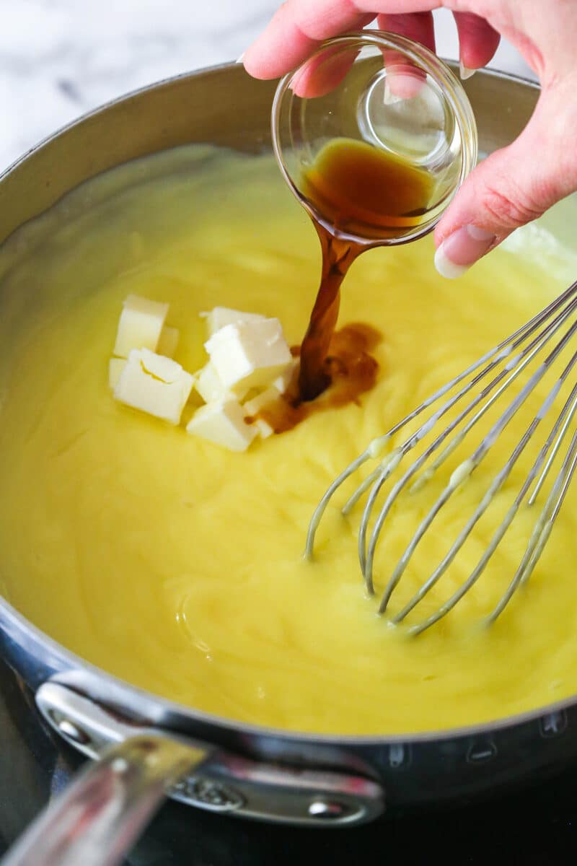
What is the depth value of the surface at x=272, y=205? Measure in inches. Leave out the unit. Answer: 19.3
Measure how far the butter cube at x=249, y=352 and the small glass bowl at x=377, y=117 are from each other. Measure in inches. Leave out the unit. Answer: 3.2
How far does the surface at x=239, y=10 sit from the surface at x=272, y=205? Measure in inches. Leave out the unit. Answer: 3.9
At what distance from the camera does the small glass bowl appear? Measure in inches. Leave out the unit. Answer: 16.5
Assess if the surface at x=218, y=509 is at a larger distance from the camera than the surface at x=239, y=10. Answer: no
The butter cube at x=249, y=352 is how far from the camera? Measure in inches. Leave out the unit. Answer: 16.6
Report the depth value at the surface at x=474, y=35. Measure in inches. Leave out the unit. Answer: 16.3
